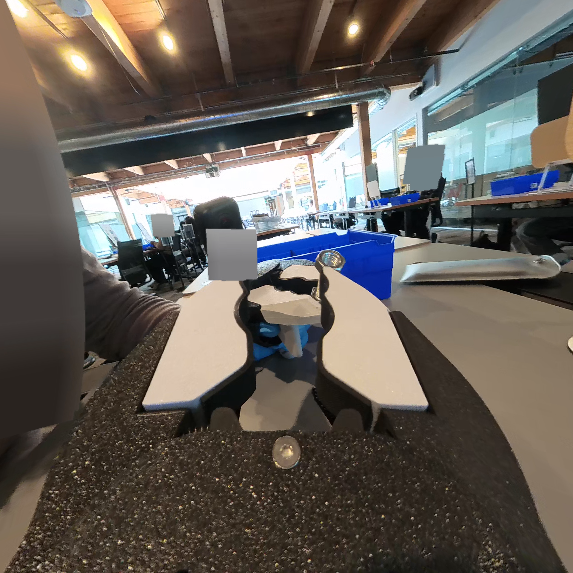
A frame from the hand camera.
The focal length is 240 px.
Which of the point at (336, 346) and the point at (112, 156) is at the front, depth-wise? point at (336, 346)
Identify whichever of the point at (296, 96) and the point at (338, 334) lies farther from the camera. point at (296, 96)
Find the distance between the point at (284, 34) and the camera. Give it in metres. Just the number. 3.44
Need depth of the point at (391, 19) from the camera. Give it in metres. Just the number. 3.38
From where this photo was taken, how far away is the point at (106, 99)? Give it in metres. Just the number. 3.84
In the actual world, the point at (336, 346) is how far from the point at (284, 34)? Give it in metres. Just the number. 4.95
